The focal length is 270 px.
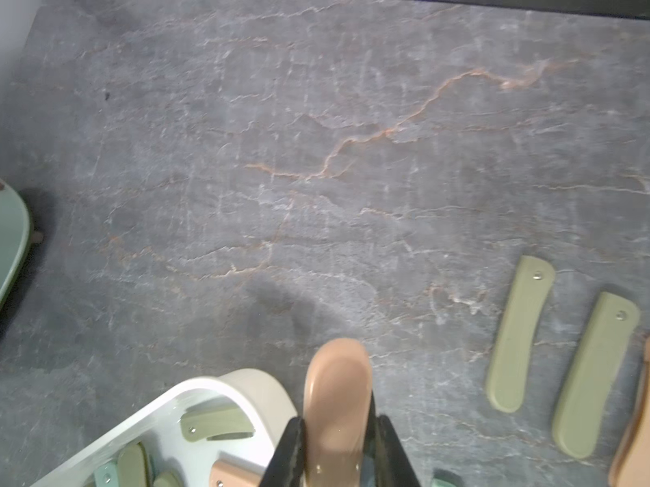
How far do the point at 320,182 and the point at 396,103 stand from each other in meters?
0.09

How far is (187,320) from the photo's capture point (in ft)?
0.88

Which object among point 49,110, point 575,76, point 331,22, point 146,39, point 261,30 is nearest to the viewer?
point 575,76

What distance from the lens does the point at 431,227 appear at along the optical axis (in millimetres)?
213

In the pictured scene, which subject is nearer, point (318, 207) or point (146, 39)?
point (318, 207)

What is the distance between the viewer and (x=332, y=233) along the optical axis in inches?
9.29

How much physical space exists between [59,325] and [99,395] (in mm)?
89

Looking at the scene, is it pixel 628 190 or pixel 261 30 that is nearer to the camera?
pixel 628 190

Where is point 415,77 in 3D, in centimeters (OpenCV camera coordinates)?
(7.8, -13.3, 23.1)

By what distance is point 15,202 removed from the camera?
0.32 metres

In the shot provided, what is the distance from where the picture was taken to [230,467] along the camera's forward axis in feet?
0.76

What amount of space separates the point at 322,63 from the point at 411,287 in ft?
0.68

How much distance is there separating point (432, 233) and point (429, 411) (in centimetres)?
12.4

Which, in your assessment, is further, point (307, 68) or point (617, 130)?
point (307, 68)

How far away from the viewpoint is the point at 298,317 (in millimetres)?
236

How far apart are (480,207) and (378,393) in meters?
0.16

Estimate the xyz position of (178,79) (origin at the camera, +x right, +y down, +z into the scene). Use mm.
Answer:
(-159, -167, 307)

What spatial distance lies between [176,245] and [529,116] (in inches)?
12.94

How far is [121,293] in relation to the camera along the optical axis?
0.962 ft

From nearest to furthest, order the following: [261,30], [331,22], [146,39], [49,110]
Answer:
[331,22]
[261,30]
[146,39]
[49,110]

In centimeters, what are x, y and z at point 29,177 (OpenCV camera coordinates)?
(-36.5, -7.6, 35.7)

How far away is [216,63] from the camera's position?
0.29 metres

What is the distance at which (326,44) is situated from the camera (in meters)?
0.26
